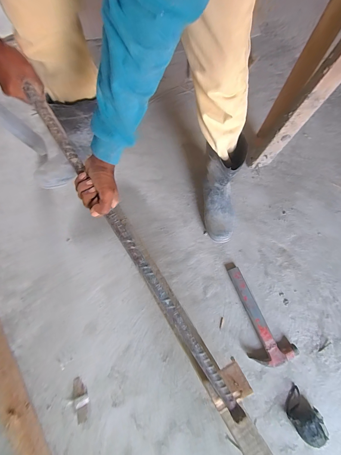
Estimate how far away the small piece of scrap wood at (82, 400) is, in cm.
64.5
